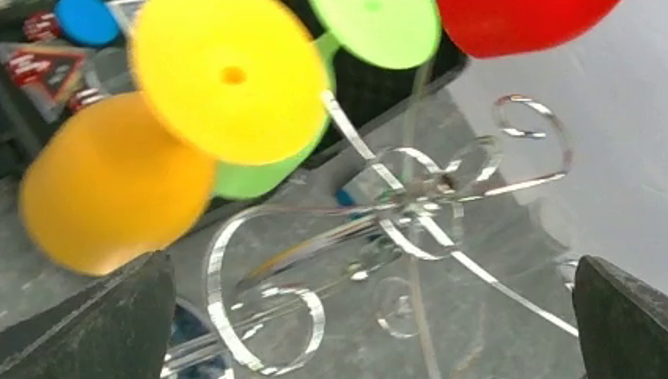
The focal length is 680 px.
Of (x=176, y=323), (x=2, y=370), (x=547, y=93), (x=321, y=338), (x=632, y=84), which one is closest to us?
(x=2, y=370)

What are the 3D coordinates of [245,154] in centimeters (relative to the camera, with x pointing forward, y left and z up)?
(24.0, 3.0, 1.2)

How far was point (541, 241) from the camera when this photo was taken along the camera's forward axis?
0.939 meters

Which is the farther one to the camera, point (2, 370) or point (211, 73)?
point (211, 73)

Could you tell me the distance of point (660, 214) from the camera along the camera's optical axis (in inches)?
33.98

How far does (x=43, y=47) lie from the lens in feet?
1.793

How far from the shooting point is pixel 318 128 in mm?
259

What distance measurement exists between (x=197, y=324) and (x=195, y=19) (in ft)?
1.182

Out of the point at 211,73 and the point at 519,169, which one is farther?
the point at 519,169

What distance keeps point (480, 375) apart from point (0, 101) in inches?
21.19

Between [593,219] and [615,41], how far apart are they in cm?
24.6

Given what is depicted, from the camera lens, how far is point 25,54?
53.5 cm

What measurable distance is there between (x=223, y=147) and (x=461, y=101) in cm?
81.9

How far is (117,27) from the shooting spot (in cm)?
59.4

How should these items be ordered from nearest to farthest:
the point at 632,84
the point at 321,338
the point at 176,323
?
the point at 176,323 → the point at 321,338 → the point at 632,84

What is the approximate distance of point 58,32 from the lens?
56.6 cm

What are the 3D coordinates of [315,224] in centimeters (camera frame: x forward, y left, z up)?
(70.4, 1.8, -3.6)

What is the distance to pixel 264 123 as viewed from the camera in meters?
0.249

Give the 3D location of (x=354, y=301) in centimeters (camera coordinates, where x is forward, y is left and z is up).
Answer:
(68.6, -2.2, -11.2)

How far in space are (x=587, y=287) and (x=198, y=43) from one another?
16.6cm

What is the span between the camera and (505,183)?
0.961m

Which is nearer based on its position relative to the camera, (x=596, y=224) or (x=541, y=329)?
(x=541, y=329)

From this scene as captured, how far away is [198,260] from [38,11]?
24.1 centimetres
